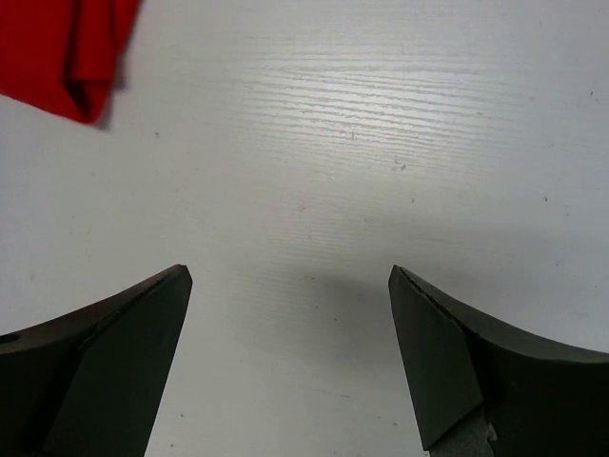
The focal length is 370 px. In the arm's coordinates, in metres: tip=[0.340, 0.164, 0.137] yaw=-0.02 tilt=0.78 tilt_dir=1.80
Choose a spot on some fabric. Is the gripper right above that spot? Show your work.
Fabric: pixel (62, 47)
Where the gripper would land: (337, 234)
Offset right in the image: about -0.209 m
Offset up in the image: about 0.137 m
Image right, in the arm's axes = (cos(yaw), sin(yaw)) = (cos(-0.02), sin(-0.02)) = (1.000, -0.020)
Image up, in the arm's axes = (-sin(yaw), cos(yaw)) = (0.020, 1.000)
Move = offset right * image right + offset up * image up = -0.209 * (1.000, -0.020) + 0.137 * (0.020, 1.000) = (-0.206, 0.141) m
New position = tip + move = (0.340, 0.164) + (-0.206, 0.141) = (0.134, 0.305) m
Distance to move = sqrt((-0.206)^2 + 0.141^2) = 0.250 m
Lined up (within 0.02 m)? 0.250 >= 0.02, so no
